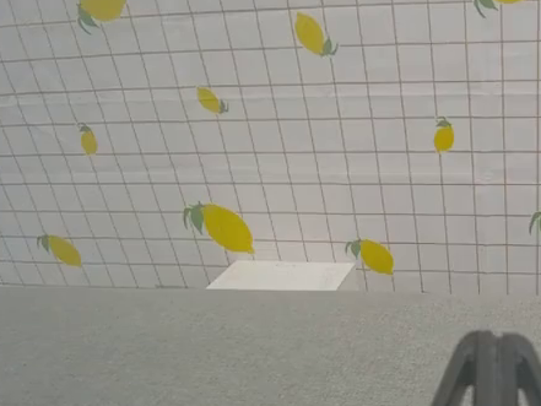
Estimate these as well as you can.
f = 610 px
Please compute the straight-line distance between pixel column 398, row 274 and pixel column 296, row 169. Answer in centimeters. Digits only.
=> 23.4
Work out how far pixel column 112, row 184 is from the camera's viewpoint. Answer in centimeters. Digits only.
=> 119.0
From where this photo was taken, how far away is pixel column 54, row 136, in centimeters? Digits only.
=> 120.0
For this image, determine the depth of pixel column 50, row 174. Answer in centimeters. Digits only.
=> 123.8
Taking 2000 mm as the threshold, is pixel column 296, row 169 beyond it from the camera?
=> No
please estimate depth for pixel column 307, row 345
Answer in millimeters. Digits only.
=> 409
